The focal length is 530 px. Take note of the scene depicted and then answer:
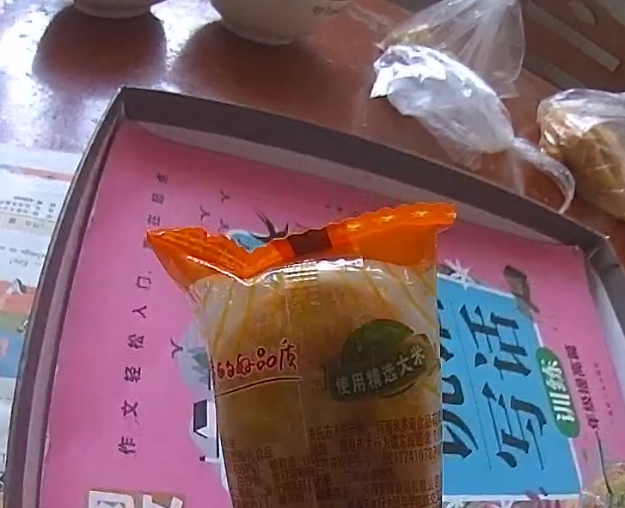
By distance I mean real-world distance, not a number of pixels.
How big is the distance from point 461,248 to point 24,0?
378 millimetres

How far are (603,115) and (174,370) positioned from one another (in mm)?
456

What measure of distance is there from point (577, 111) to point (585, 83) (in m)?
0.874

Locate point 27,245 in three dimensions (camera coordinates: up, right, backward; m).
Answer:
(0.010, -0.117, -0.198)

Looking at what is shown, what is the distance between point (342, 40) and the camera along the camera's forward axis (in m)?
0.471

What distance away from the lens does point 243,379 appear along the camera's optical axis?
8.4 cm

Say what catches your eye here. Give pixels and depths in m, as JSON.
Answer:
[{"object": "shallow grey box", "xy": [64, 262], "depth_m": 0.169}]

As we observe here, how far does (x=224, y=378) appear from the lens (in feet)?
0.279

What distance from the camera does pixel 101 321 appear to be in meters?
0.174

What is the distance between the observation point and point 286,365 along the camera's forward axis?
0.082 metres

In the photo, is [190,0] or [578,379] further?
[190,0]

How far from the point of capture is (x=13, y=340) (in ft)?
0.553

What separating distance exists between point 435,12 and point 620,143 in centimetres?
20.6

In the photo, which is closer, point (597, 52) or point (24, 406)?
point (24, 406)

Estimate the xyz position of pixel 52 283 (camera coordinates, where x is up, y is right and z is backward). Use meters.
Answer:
(-0.005, -0.082, -0.155)

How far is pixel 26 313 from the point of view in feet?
0.587

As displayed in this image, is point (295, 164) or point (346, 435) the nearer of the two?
point (346, 435)

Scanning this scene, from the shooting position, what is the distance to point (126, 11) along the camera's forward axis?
13.90 inches
